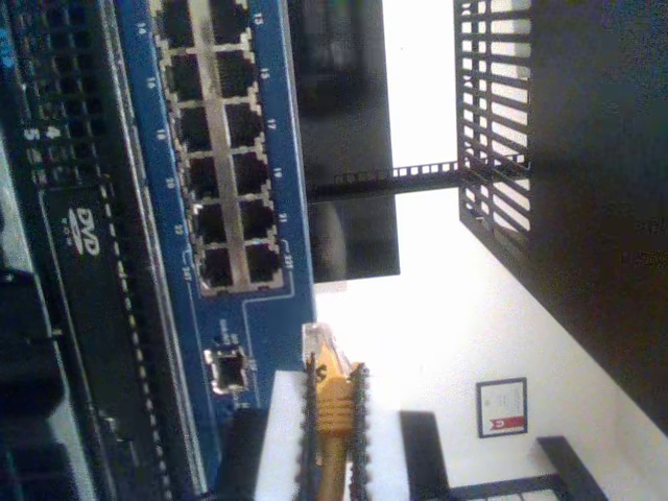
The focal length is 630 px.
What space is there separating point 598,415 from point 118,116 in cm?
488.1

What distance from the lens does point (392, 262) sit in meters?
2.72

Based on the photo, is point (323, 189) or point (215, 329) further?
point (323, 189)

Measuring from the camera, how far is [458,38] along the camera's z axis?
0.59 m

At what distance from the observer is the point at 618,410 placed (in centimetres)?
454.5

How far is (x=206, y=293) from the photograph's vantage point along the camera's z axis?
0.20 meters

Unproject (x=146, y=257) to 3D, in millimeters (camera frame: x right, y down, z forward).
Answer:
(-56, 3, 184)

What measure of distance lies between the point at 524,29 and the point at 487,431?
4.23 m

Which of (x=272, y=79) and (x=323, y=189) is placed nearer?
(x=272, y=79)

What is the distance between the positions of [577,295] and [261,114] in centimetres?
26.2

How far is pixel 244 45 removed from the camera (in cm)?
17.9

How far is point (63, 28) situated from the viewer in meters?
0.16

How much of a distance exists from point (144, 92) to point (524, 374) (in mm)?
4313

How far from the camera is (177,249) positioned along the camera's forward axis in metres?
0.20

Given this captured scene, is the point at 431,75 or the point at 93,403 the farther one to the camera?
the point at 431,75

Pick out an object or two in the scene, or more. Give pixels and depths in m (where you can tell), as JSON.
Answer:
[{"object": "yellow-orange cable", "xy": [332, 410]}, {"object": "single port", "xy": [228, 370], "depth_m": 0.210}, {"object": "blue switch", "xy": [266, 273], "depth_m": 0.201}]

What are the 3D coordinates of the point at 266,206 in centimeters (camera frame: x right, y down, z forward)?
(-2.3, -1.3, 19.5)

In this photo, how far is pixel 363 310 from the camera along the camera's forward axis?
3468 millimetres
